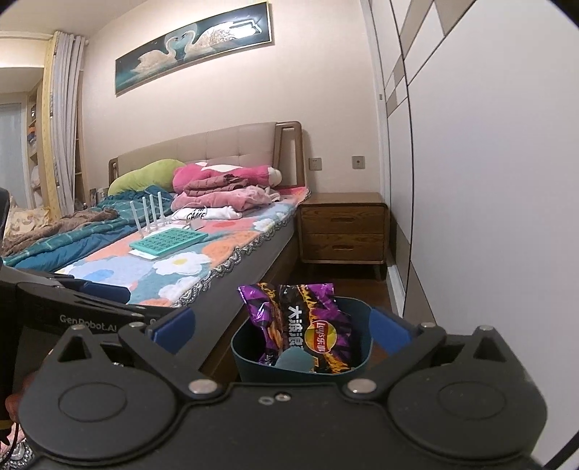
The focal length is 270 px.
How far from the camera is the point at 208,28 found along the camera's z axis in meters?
1.491

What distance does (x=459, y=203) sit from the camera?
16.81 inches

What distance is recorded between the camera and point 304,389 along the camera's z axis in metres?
0.055

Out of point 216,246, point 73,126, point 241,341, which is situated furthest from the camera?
point 73,126

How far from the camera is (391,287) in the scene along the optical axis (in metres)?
1.274

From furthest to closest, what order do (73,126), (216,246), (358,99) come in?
(73,126) → (358,99) → (216,246)

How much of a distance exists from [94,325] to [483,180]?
47.1 centimetres

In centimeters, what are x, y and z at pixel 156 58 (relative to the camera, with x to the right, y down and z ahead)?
(-102.2, -148.9, 162.7)

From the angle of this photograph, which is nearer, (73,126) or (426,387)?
(426,387)

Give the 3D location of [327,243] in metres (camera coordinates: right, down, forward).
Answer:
(0.250, 0.010, 1.461)

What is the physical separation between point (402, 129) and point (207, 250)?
2.876 feet

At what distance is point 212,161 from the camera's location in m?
1.715

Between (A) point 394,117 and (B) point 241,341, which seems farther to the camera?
(A) point 394,117

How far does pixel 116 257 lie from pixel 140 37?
213.7cm

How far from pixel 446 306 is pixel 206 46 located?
6.949 ft

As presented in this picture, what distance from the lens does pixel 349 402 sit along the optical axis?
0.165 ft

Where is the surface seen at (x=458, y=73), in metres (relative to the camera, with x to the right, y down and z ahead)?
(0.306, -0.292, 0.321)

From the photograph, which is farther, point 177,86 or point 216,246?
point 177,86

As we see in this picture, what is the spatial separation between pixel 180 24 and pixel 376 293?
242.3 centimetres

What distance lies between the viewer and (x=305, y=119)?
63.87 inches

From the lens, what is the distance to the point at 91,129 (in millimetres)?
1977

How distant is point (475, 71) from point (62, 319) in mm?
528

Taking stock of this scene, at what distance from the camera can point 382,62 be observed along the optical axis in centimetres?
123.2
